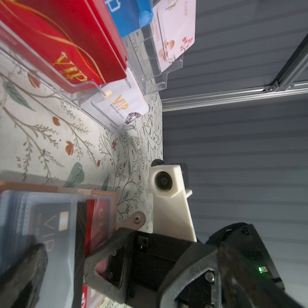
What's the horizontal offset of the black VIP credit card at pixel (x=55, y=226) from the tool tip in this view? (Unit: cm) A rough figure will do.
Left: 5 centimetres.
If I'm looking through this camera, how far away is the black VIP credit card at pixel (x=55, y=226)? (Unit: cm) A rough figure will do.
11 centimetres.
